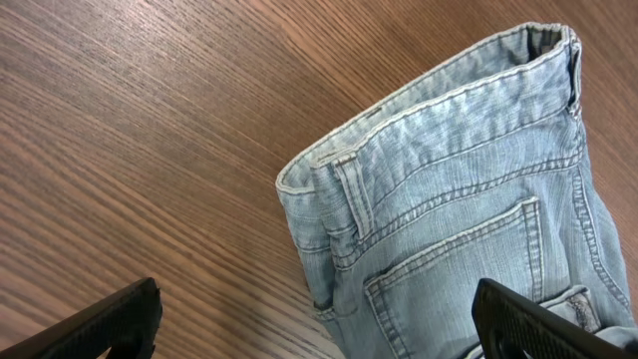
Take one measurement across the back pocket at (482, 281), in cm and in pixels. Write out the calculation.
True size ≈ 13.2 cm
Edge pixels: (383, 332), (541, 252)
Apparent size = √((541 − 383)² + (332 − 252)²) = 177 px
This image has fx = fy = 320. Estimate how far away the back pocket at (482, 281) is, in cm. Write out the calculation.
Depth = focal length × true size ÷ apparent size = 320 × 13.2 ÷ 177 = 23.9 cm
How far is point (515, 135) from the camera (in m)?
0.217
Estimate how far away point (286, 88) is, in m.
0.197
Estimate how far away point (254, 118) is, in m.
0.196
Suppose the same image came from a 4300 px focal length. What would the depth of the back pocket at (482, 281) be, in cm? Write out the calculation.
Depth = focal length × true size ÷ apparent size = 4300 × 13.2 ÷ 177 = 320.7 cm
